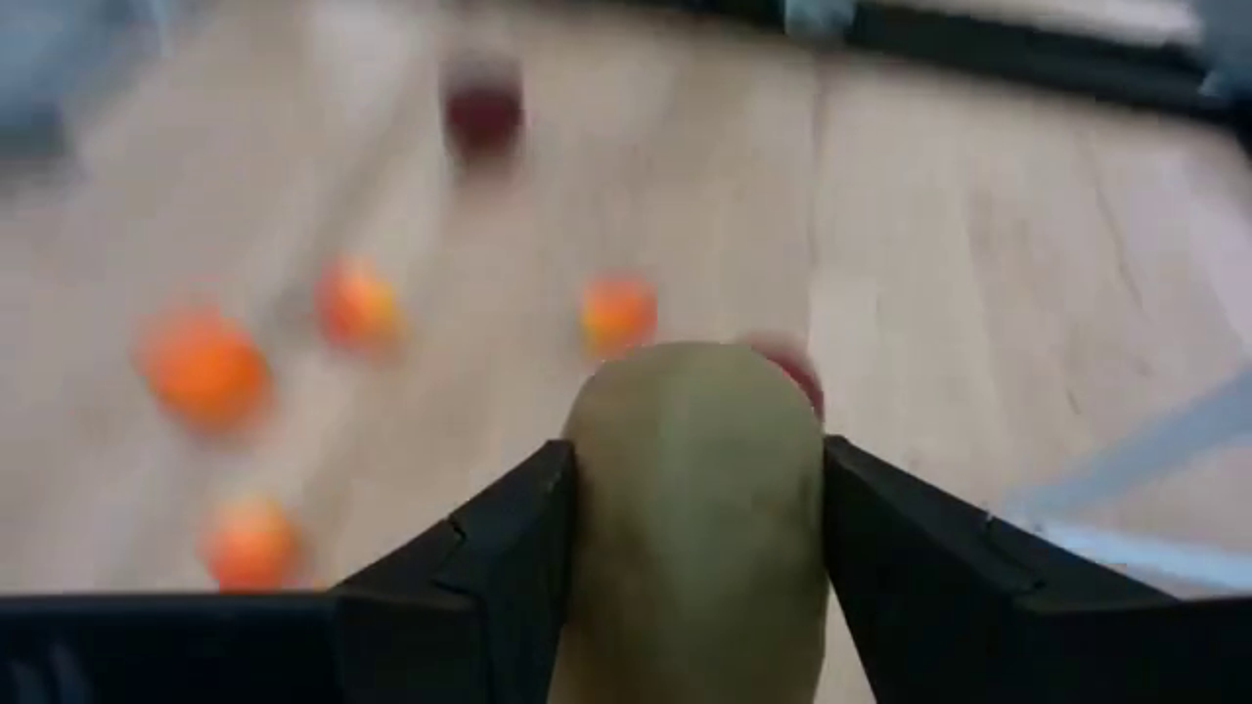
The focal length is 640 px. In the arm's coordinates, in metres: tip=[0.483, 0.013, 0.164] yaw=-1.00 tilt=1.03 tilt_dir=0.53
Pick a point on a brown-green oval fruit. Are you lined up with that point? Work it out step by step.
Brown-green oval fruit: at (693, 513)
Going straight down, the gripper lands at: (691, 464)
Error right in the picture ~ -0.003 m
Error up in the picture ~ -0.015 m
Picture right, in the arm's axes = (cos(yaw), sin(yaw)) = (cos(-1.00), sin(-1.00)) = (0.540, -0.841)
Picture up, in the arm's axes = (-sin(yaw), cos(yaw)) = (0.841, 0.540)
Move = error right * picture right + error up * picture up = -0.003 * (0.540, -0.841) + (-0.015) * (0.841, 0.540) = (-0.014, -0.006) m
Target = tip + move = (0.483, 0.013) + (-0.014, -0.006) = (0.469, 0.007) m
Length of the move = sqrt((-0.014)**2 + (-0.006)**2) = 0.015 m
Lined up (within 0.02 m)? 0.015 < 0.02, so yes
